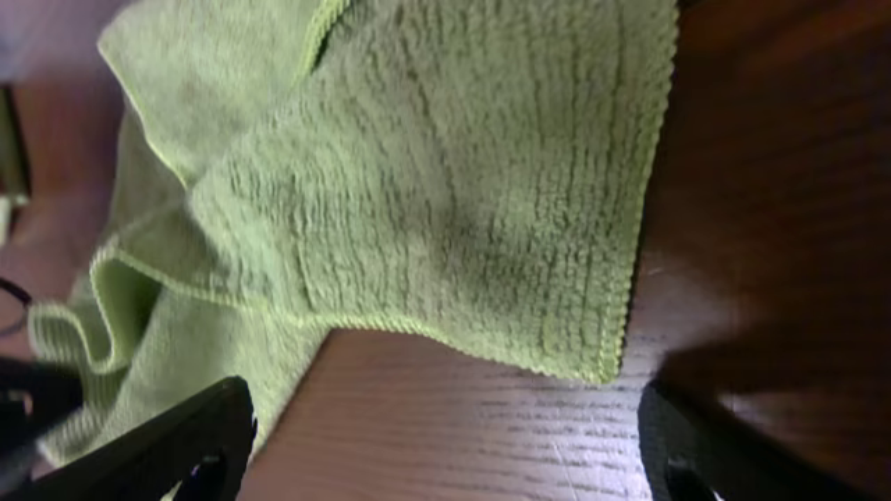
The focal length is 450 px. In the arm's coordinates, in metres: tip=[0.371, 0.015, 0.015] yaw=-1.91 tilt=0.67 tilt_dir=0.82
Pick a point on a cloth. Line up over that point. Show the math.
Cloth: at (384, 150)
Where the gripper would land: (503, 369)
Error right in the picture ≈ -0.027 m
Error up in the picture ≈ 0.055 m
Picture right, in the arm's axes = (cos(yaw), sin(yaw)) = (cos(-1.91), sin(-1.91)) = (-0.333, -0.943)
Picture up, in the arm's axes = (-sin(yaw), cos(yaw)) = (0.943, -0.333)
Move = error right × picture right + error up × picture up = -0.027 × (-0.333, -0.943) + 0.055 × (0.943, -0.333) = (0.061, 0.007) m
Goal = tip + move = (0.371, 0.015) + (0.061, 0.007) = (0.432, 0.022) m
Length of the move = √(0.061² + 0.007²) = 0.061 m
Lined up already (within 0.02 m)? 0.061 ≥ 0.02, so no
